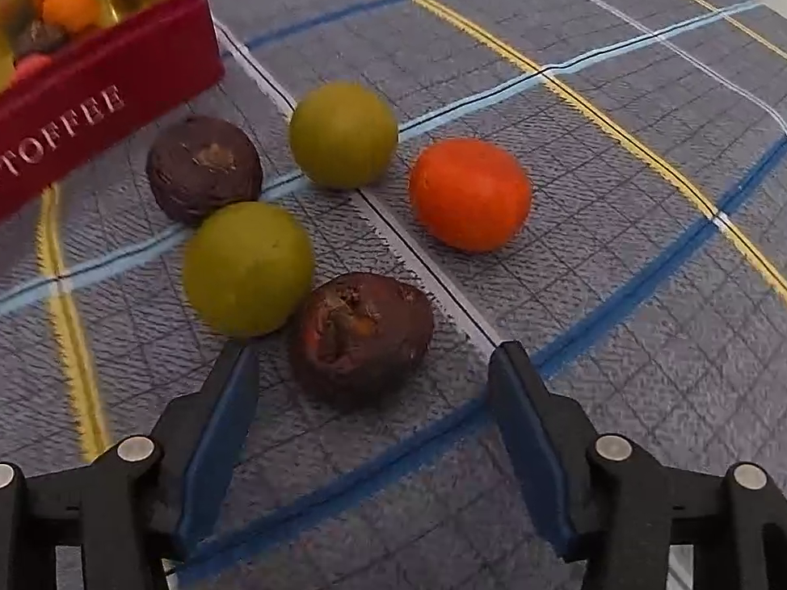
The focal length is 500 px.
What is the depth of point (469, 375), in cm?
12.9
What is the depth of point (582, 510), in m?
0.059
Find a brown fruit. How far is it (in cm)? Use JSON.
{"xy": [364, 328], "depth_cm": 11.7}
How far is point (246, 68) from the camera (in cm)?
22.8
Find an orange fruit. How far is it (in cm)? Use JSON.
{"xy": [467, 190], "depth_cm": 13.8}
